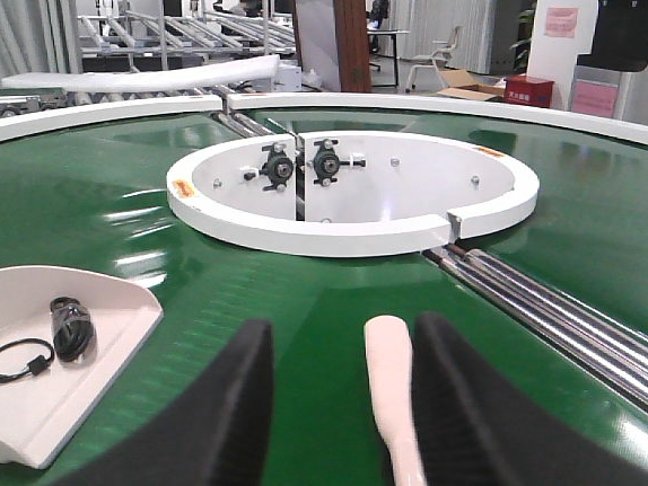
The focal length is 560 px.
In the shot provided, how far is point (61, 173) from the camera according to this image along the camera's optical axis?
1057 millimetres

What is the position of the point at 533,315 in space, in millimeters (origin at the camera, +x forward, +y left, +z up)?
(616, -231, -80)

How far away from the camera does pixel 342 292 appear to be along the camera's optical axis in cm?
65.4

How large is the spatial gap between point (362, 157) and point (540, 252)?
1.816ft

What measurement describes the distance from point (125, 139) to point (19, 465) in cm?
99.5

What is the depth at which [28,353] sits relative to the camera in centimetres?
53.9

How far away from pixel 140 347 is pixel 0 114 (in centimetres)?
143.5

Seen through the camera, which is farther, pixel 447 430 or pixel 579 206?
pixel 579 206

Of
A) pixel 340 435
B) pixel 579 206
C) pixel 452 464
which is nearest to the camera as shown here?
pixel 452 464

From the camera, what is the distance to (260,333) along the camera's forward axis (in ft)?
0.366

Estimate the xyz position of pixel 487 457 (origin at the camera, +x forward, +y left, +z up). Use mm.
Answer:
(74, -21, -28)

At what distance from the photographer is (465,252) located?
2.511 ft

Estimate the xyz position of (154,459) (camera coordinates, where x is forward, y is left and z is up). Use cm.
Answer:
(7.5, 2.2, -2.8)

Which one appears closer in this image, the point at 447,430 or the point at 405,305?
the point at 447,430

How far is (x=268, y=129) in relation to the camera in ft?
4.735

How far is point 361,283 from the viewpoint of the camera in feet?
2.210

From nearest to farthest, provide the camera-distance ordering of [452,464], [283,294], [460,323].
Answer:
1. [452,464]
2. [460,323]
3. [283,294]

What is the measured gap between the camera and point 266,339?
4.39 inches

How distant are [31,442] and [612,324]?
1.832ft

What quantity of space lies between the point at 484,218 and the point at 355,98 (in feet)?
3.515

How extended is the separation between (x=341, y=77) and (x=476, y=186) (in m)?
1.182

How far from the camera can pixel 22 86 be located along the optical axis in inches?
81.10
